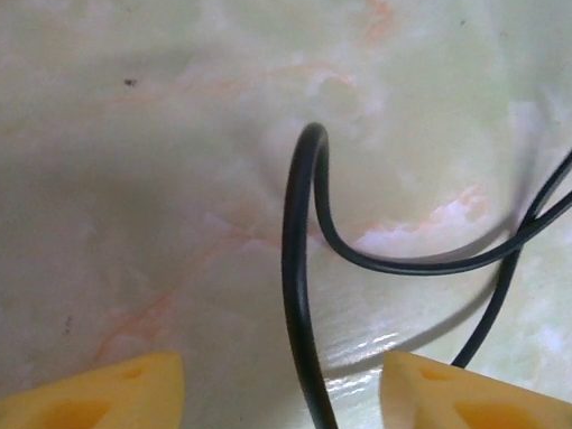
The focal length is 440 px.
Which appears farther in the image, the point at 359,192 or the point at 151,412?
the point at 359,192

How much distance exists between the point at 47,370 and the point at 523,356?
128 mm

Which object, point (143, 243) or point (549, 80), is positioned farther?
point (549, 80)

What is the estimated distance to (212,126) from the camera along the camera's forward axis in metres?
0.10

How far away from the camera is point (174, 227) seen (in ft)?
0.32

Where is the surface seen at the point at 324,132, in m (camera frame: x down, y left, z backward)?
(-0.020, -0.009, -0.108)

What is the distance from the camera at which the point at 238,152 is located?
10.1 cm

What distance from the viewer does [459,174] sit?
123 mm

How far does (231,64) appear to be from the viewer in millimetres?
100

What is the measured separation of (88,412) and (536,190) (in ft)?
0.43

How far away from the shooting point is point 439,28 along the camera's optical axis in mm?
119

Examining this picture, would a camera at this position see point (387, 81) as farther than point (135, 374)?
Yes

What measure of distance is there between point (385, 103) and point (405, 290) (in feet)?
0.16

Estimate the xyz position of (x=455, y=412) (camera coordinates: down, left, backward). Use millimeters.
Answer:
(31, -26, -68)

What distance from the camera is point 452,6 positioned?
0.12 m

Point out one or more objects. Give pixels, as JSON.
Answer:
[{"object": "black cable", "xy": [298, 278]}]

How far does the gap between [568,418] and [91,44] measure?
108 millimetres

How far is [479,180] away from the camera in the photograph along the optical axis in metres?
0.12
